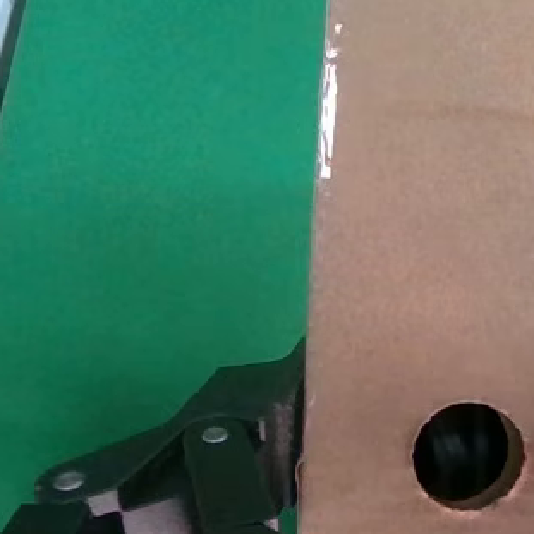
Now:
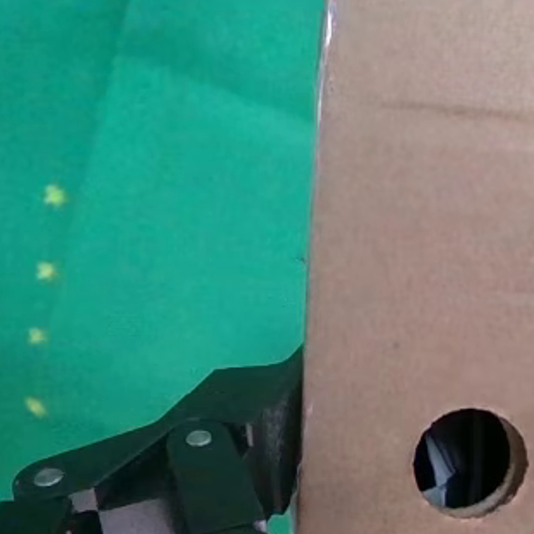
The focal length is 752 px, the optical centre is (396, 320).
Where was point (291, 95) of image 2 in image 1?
out of view
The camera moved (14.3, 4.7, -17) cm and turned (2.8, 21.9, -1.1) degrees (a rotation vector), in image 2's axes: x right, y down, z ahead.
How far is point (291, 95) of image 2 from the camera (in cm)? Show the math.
Match in image 1: out of view, so can't triangulate
Depth ≈ 60.4 cm
